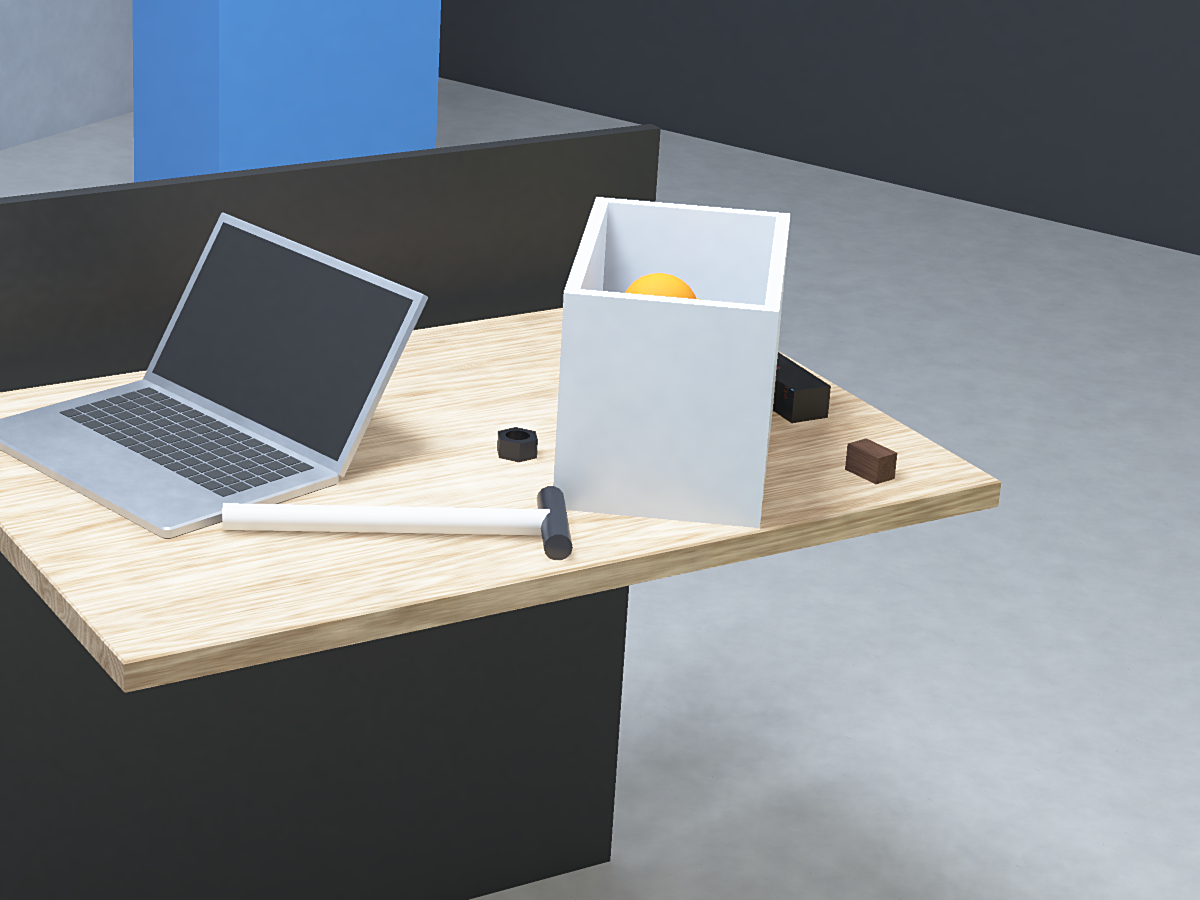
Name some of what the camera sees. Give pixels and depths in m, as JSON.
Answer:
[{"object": "block", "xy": [871, 461], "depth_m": 2.677}, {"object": "nut", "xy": [517, 444], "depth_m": 2.672}]

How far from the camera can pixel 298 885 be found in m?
3.303

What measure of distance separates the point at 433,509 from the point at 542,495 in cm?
11.2

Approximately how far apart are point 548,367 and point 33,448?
1.941 ft

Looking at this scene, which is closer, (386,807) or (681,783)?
(386,807)

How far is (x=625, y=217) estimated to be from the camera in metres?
2.761

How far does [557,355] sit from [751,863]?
93.4 cm

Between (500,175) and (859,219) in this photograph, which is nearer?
(500,175)

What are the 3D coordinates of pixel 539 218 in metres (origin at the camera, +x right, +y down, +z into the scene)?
(-0.070, -0.269, 3.129)

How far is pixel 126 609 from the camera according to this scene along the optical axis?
233.2 cm

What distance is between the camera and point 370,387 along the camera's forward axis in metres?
2.607

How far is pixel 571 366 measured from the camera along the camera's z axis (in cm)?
252.2

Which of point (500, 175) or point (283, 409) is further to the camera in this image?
point (500, 175)

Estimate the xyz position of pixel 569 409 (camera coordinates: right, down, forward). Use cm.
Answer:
(-2.9, -3.8, 253.9)

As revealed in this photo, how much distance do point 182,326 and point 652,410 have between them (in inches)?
21.71

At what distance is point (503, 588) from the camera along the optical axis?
2.424m

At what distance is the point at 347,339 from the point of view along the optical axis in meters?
2.644

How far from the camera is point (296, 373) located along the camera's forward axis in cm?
267.0
